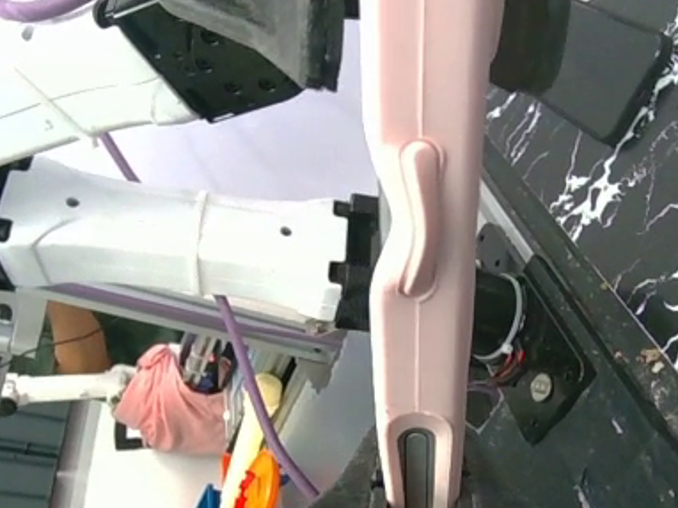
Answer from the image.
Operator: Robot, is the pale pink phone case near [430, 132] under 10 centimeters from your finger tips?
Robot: yes
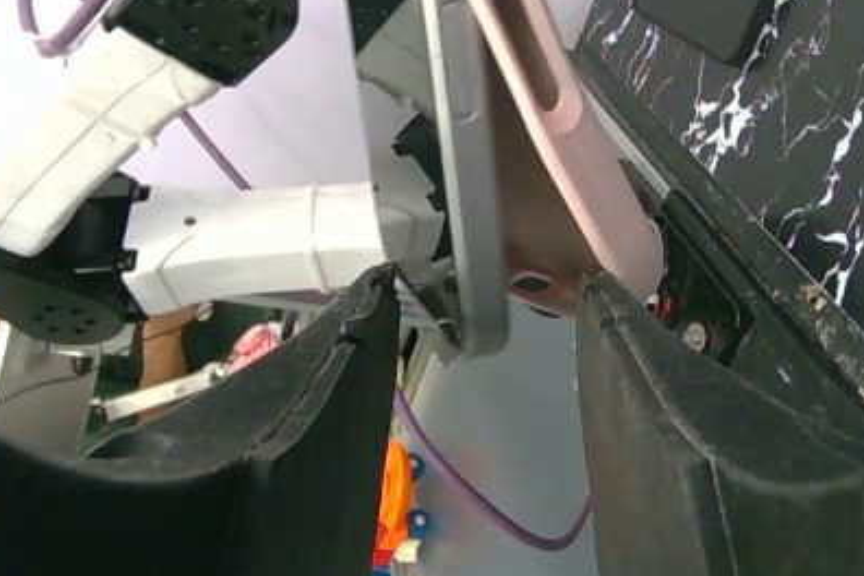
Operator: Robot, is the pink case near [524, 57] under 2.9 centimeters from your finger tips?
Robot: no
